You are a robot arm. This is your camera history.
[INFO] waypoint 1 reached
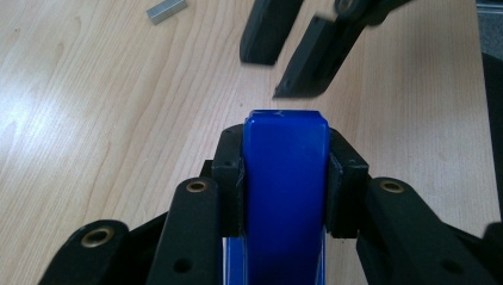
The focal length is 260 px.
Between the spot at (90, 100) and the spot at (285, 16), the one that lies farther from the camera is the spot at (90, 100).
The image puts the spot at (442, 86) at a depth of 17.9 centimetres.
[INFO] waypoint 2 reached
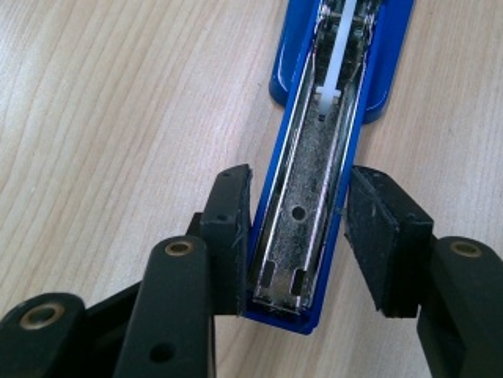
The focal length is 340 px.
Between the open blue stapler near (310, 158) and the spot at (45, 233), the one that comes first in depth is the open blue stapler near (310, 158).
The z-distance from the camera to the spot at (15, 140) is 15.3 centimetres.
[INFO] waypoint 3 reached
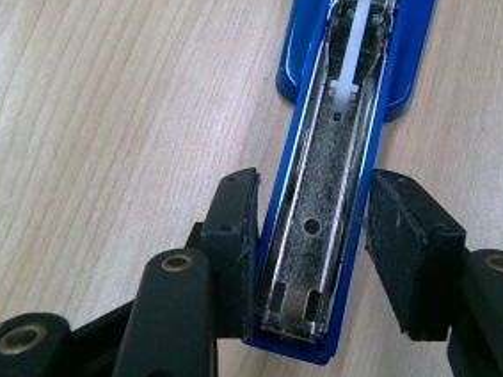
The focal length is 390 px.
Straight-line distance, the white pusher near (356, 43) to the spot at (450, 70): 6.4 centimetres.
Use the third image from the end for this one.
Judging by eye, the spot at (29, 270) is 16.7 centimetres from the camera.
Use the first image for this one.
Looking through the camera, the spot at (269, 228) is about 7.9 centimetres away.
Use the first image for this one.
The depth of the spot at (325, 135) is 7.5 centimetres.
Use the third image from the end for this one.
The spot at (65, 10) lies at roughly 26.0 centimetres from the camera.
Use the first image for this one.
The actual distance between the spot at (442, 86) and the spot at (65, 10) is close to 34.7 centimetres.
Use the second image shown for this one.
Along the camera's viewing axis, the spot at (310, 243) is 9.7 centimetres out.
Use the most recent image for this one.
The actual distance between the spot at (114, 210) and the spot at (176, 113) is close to 4.3 centimetres.
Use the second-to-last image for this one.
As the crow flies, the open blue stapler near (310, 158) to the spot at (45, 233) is 11.2 centimetres.
